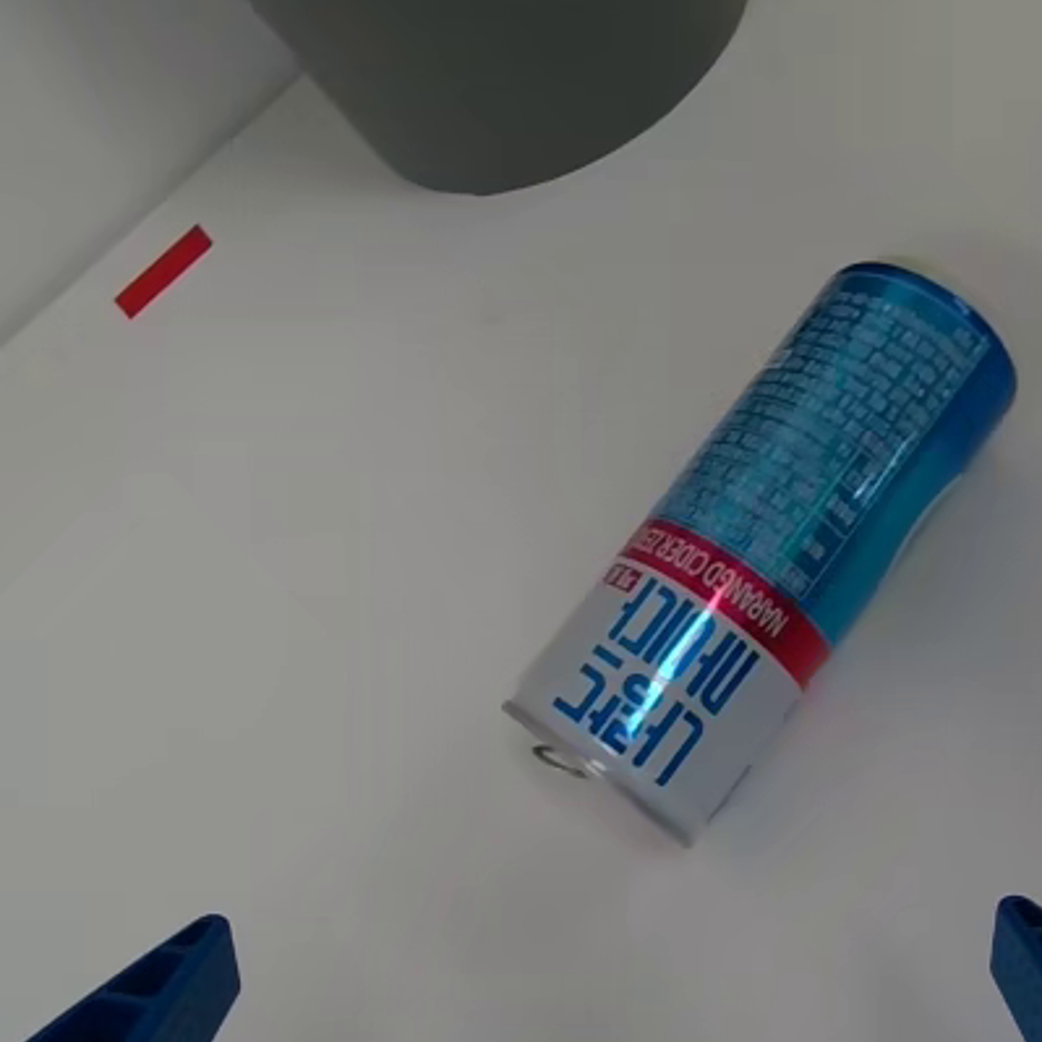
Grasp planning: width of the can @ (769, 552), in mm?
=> 50mm.
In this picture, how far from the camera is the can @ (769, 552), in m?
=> 0.211m.
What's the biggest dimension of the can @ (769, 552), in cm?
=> 12.9cm.
